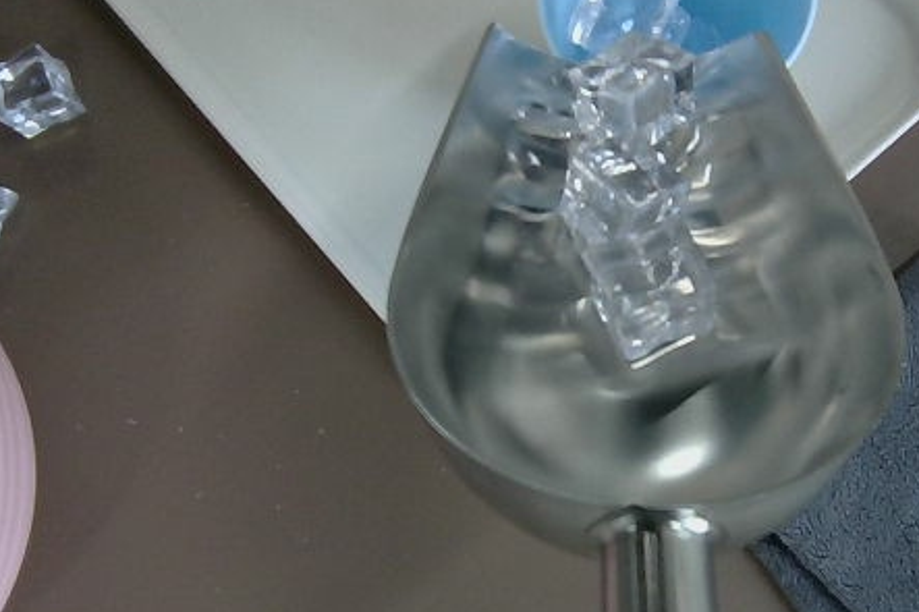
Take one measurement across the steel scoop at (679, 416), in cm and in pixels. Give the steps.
True size: about 7.0 cm
Edge pixels: (491, 499), (901, 319)
Size in pixels = sqrt((901 - 491)^2 + (499 - 319)^2) = 448 px
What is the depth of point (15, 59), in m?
0.340
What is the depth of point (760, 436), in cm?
13.9
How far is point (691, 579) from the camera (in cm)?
11.8
